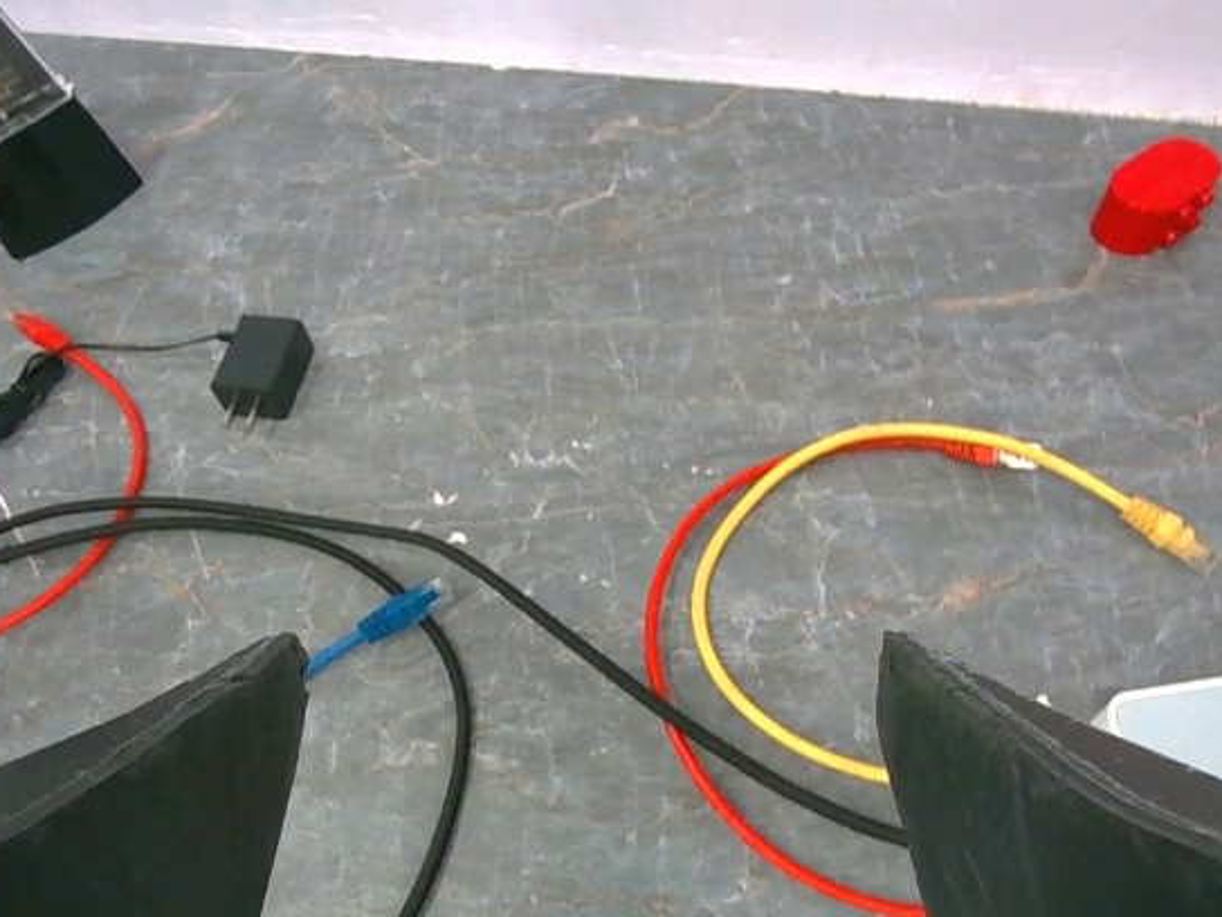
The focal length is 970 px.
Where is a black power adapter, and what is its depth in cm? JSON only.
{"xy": [268, 353], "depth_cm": 49.9}
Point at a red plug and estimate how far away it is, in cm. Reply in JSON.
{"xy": [1160, 192], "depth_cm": 48.8}
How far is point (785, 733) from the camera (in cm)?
39.4
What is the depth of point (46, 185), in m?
0.572
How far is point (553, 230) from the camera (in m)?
0.559
